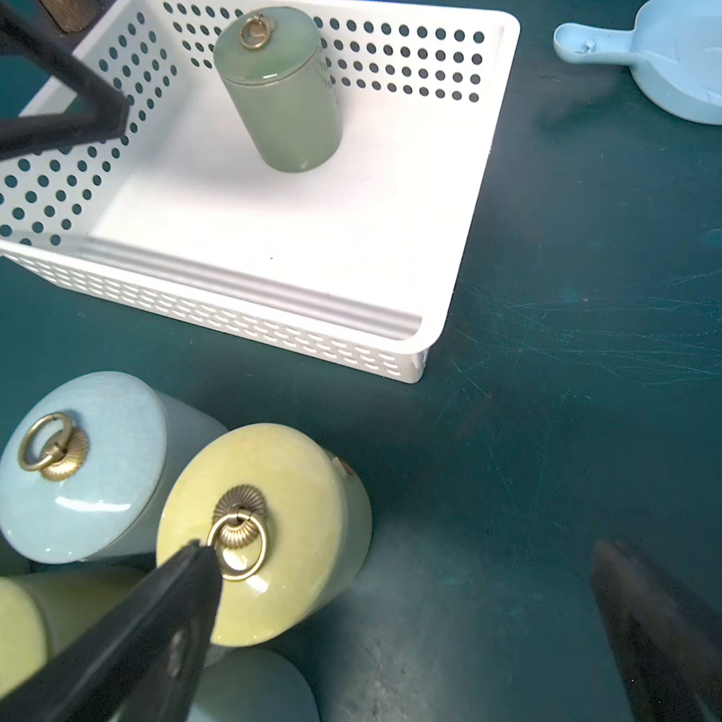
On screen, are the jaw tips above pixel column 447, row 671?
yes
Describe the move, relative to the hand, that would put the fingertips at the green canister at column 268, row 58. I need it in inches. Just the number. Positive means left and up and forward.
[+4, +5, +11]
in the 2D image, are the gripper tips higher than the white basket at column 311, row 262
no
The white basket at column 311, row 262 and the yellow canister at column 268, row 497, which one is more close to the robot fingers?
yellow canister
